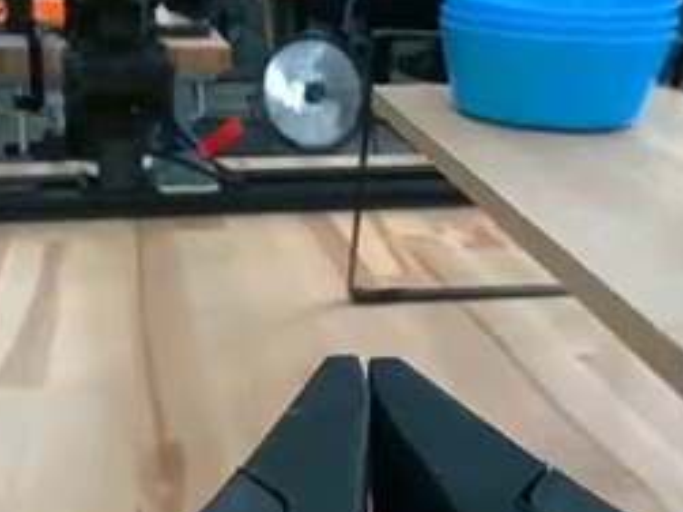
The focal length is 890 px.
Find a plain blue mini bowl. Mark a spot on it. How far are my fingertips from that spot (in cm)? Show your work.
Where the fingertips would meet: pixel (385, 407), depth ≈ 10.9 cm
Plain blue mini bowl: pixel (531, 80), depth ≈ 41.1 cm
Forward = object depth - fingertip depth = 41.1 - 10.9 = 30.2 cm
Right of the fingertips ≈ 9.7 cm
Down from the fingertips ≈ -10.0 cm
Total distance = √(forward² + right² + down²) = √(30.2² + 9.7² + (-10.0)²) = 33.3 cm
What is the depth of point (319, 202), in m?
0.784
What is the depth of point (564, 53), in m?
0.403
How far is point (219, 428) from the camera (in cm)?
44.8
